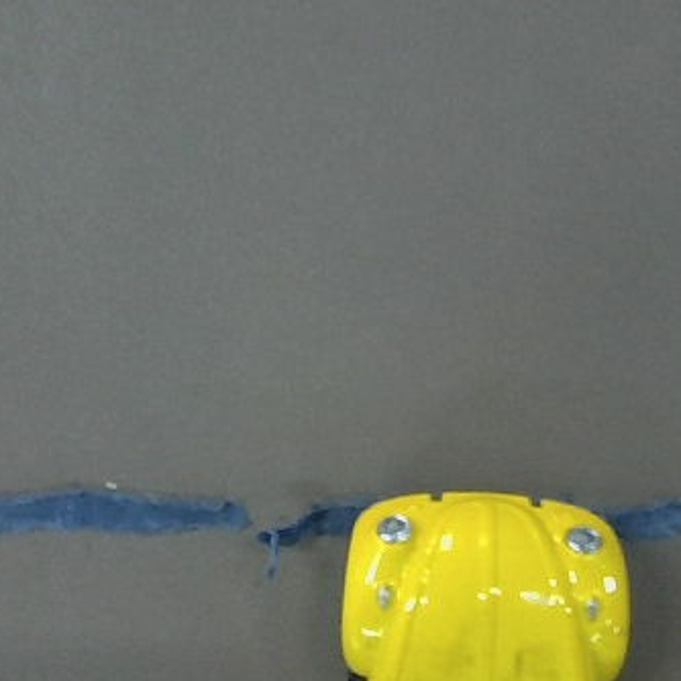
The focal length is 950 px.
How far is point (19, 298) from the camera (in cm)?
18.2
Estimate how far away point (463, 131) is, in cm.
17.7
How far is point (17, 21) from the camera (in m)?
0.180
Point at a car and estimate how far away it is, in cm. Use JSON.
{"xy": [484, 598], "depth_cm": 14.6}
